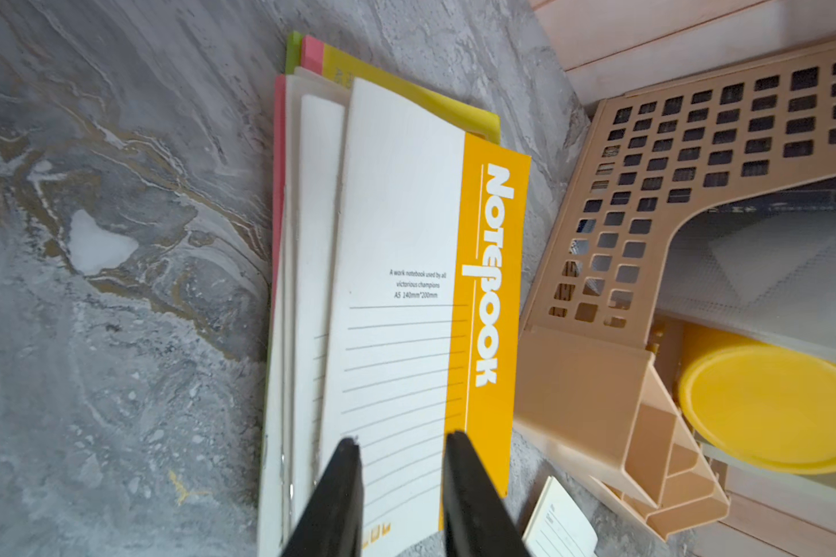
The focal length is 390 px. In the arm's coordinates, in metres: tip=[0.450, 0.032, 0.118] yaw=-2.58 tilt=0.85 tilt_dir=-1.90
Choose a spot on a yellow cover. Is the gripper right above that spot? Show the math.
Yellow cover: at (488, 295)
Spot straight below the gripper: (274, 371)
Offset right in the image ≈ 0.116 m
Offset up in the image ≈ 0.019 m
Image right, in the arm's axes = (cos(yaw), sin(yaw)) = (cos(-2.58), sin(-2.58)) = (-0.846, -0.533)
Image up, in the arm's axes = (-sin(yaw), cos(yaw)) = (0.533, -0.846)
Move = offset right × image right + offset up × image up = 0.116 × (-0.846, -0.533) + 0.019 × (0.533, -0.846) = (-0.088, -0.078) m
Target = tip + move = (0.450, 0.032) + (-0.088, -0.078) = (0.362, -0.046) m
Distance to move = √((-0.088)² + (-0.078)²) = 0.118 m
Lined up (within 0.02 m)? 0.118 ≥ 0.02, so no
